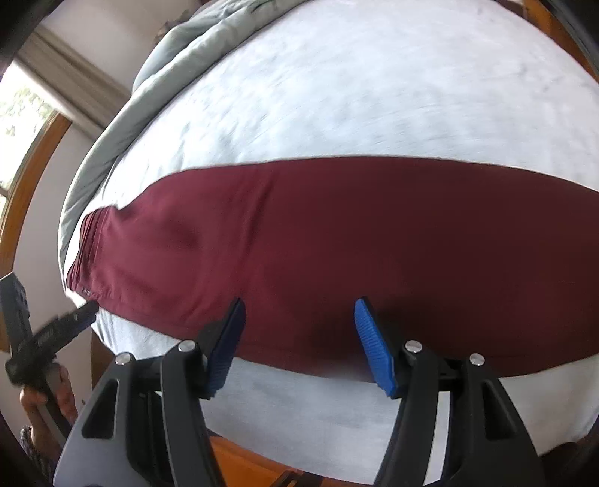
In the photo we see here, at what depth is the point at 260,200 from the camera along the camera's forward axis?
0.207m

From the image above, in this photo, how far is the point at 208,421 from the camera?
0.170 meters

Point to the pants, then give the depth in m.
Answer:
[374,243], 0.154 m

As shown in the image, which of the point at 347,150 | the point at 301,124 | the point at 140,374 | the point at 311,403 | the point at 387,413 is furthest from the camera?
the point at 301,124

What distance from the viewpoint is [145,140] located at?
0.505 meters

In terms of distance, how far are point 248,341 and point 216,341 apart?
0.095 meters

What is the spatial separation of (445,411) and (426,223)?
133mm

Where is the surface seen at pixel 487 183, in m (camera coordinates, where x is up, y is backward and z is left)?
(0.049, -0.131, -0.147)

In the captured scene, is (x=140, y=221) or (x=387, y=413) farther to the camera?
(x=140, y=221)

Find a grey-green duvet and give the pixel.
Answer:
(179, 48)

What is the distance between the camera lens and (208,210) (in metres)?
0.229

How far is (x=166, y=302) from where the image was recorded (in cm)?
21.2

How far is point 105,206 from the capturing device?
42.7cm

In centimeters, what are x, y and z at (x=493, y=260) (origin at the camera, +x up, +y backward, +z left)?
(-1.0, -11.5, -13.1)

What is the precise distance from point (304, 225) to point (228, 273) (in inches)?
3.11

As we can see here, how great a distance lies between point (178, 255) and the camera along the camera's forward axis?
0.227m

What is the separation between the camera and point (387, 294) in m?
0.139

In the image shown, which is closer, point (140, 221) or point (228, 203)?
point (228, 203)

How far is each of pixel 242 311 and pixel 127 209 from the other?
0.380 m

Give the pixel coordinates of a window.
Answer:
(22, 123)
